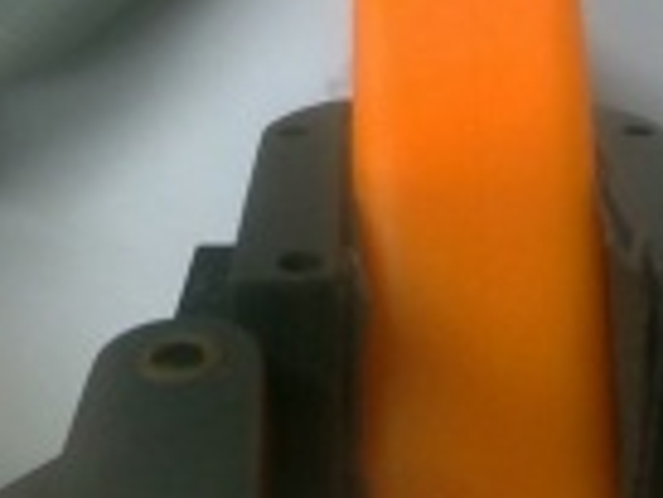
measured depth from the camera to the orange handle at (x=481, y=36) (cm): 7.9
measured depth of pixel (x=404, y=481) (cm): 7.9
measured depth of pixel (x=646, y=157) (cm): 9.2
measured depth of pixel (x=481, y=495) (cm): 7.8
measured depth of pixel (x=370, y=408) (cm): 8.1
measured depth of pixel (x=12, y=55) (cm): 22.3
